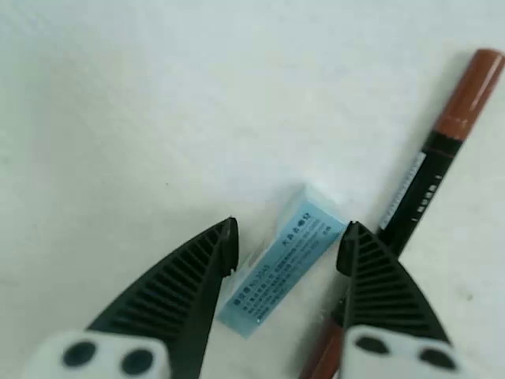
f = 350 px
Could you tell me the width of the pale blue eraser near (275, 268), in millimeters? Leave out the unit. 19
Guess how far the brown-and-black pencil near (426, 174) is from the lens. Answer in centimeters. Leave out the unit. 12.0
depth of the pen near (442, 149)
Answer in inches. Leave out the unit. 4.6
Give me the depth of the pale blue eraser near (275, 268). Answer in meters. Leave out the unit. 0.134
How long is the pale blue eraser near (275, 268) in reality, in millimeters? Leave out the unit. 65
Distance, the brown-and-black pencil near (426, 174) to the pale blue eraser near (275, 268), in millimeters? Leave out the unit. 63
